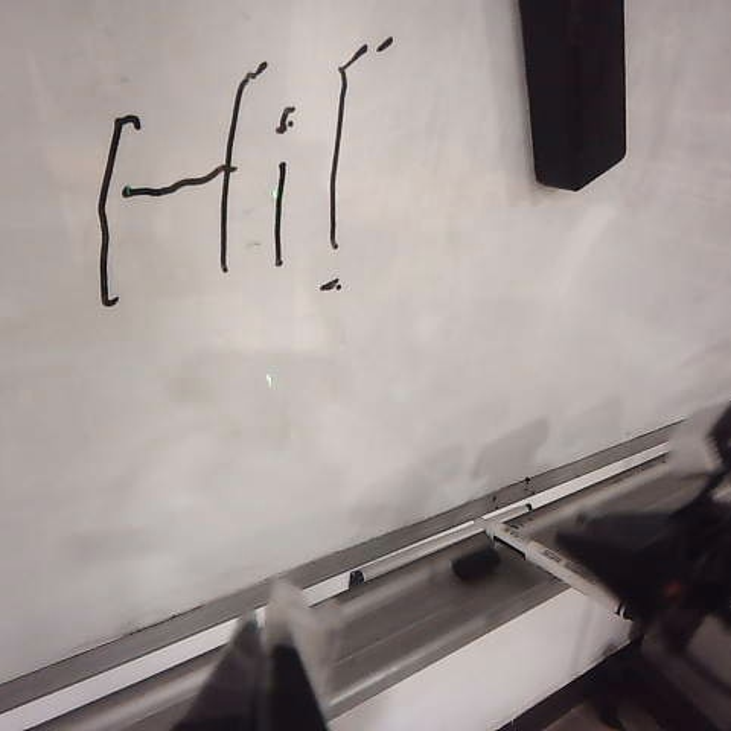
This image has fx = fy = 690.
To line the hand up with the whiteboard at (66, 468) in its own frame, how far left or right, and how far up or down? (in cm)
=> 10.9 to the left / 10.9 down
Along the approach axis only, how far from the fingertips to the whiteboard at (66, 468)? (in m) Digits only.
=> 0.182
